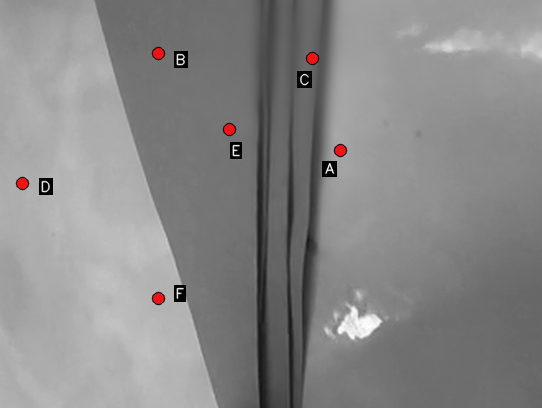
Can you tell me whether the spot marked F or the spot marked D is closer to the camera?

spot marked F

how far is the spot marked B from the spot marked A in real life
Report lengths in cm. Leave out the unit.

3.0

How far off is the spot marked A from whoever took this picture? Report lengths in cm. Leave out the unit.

7.3

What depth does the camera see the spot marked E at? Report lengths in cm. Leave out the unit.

8.1

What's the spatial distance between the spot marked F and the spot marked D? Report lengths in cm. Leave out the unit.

4.2

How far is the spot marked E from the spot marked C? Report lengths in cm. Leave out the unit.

1.5

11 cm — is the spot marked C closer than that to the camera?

Yep

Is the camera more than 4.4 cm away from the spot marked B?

Yep

